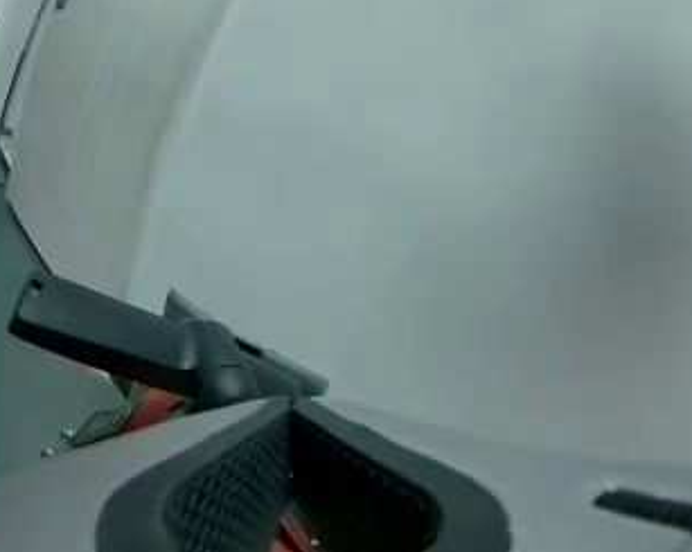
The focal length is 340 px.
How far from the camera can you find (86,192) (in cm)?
67.1

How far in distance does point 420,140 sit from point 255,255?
277 millimetres

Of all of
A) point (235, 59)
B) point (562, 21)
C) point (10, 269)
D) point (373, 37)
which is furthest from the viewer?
point (10, 269)

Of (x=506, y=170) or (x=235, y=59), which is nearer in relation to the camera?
(x=506, y=170)

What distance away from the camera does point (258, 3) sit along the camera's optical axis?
1.415 feet

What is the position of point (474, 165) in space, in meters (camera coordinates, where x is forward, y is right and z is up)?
(0.360, 0.145, 0.119)

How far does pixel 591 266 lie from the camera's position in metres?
0.328

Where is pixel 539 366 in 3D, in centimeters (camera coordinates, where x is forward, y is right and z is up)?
(36.0, 21.5, -10.2)

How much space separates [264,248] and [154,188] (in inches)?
11.25

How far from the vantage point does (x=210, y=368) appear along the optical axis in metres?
0.182

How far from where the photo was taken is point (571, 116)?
0.314 metres

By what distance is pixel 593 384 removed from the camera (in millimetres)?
339

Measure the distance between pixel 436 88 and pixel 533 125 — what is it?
116mm

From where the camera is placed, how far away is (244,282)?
1.641 ft

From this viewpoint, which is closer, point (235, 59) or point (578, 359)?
point (578, 359)

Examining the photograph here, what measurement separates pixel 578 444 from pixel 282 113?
56.2 cm

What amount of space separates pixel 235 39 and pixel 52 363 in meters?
0.822

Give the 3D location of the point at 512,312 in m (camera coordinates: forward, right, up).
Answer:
(0.365, 0.183, -0.041)

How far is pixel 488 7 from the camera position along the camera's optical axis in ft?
1.056

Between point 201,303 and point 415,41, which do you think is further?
point 201,303

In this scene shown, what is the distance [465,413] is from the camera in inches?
15.61

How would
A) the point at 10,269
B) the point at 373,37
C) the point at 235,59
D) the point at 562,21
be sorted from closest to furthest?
1. the point at 562,21
2. the point at 373,37
3. the point at 235,59
4. the point at 10,269

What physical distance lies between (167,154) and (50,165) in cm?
61.1
